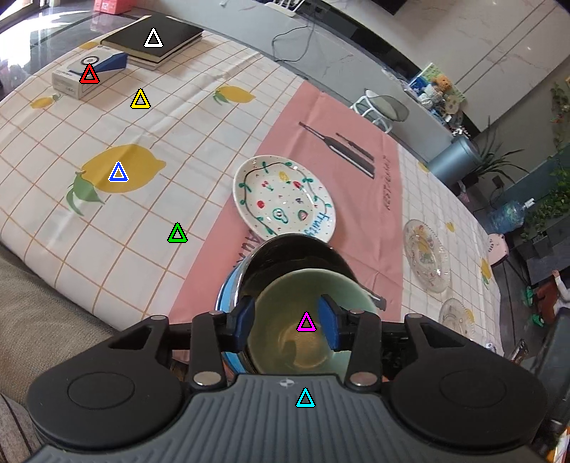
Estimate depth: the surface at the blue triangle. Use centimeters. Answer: It's 24.5 centimeters away.
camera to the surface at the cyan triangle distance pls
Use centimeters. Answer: Somewhere near 5.4 centimeters.
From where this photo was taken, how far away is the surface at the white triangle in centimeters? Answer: Roughly 34.3 centimeters.
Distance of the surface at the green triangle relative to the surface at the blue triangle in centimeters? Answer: The distance is about 10.2 centimeters.
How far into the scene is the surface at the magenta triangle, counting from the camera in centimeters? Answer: The depth is 17.8 centimeters.
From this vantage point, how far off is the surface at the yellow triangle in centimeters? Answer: Depth: 30.2 centimeters.
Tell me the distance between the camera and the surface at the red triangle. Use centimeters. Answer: The camera is 24.1 centimeters from the surface at the red triangle.
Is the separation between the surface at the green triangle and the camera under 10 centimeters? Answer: No.
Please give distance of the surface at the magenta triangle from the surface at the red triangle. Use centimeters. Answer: About 41.3 centimeters, straight-line.
